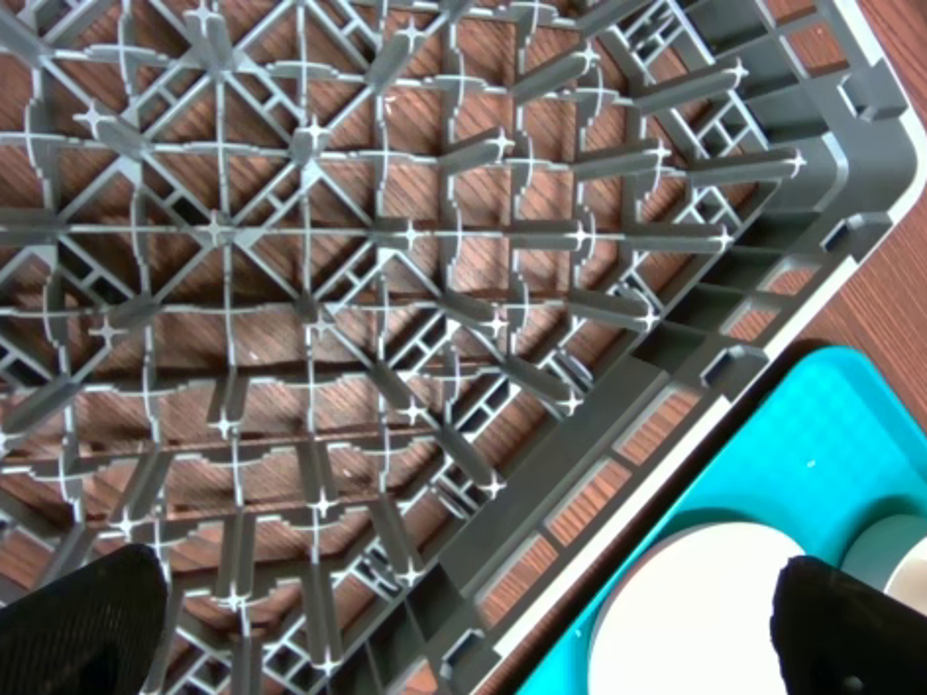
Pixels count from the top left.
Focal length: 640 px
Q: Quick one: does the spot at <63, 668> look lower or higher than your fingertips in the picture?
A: lower
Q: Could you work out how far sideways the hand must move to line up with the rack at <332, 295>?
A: left: 0.072 m
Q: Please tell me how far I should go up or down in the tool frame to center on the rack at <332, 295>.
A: down: 0.046 m
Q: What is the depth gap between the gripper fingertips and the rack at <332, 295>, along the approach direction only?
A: 0.241 m
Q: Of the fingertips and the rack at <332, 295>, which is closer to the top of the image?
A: the rack at <332, 295>
